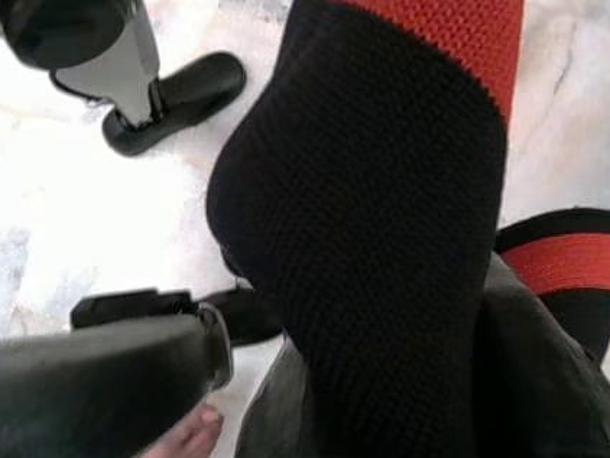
Operator: What's the depth to the point at [310, 327]?
[A] 1.3 cm
[B] 6.0 cm
[C] 12.8 cm
[D] 2.9 cm
Robot: B
Operator: How far into the scene is the point at [200, 13], counting from the camera?
[A] 47.5 cm
[B] 75.0 cm
Robot: B
Operator: For my depth test, please say which of the point at [93, 201] and the point at [323, 213] is the farther object.
[A] the point at [93, 201]
[B] the point at [323, 213]
Robot: A
Operator: The point at [573, 176] further away than the point at [185, 335]?
[A] No
[B] Yes
Robot: B
Operator: Give an estimate of the distance between the point at [323, 213] and the point at [200, 13].
[A] 134.1 cm
[B] 75.7 cm
Robot: B
